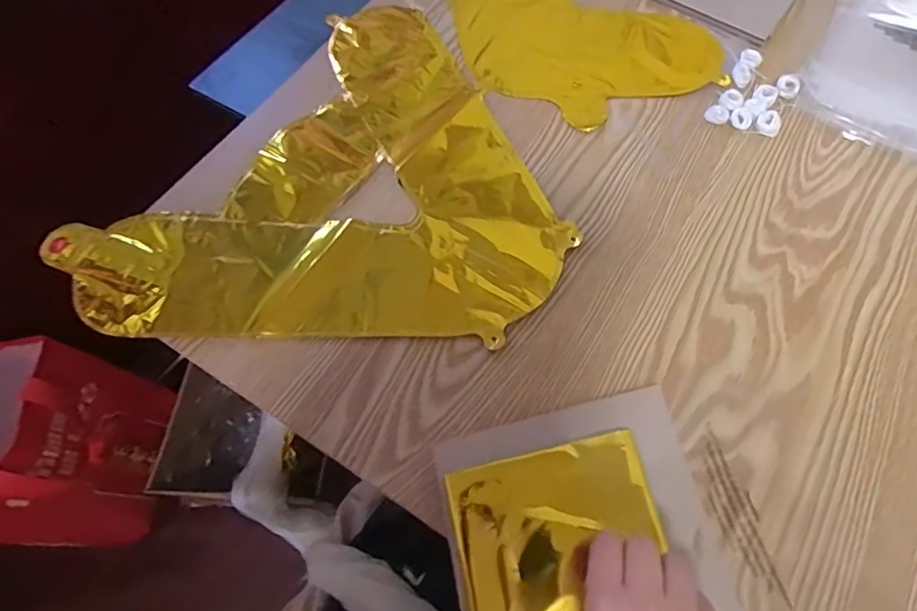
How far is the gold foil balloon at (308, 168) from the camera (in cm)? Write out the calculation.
Edges: (81, 321), (448, 46)
True size ≈ 38.3 cm
Size in the image = √((448 − 81)² + (321 − 46)²) = 459 px
Focal length ≈ 560 px
Depth = focal length × true size ÷ size in the image = 560 × 38.3 ÷ 459 = 46.7 cm
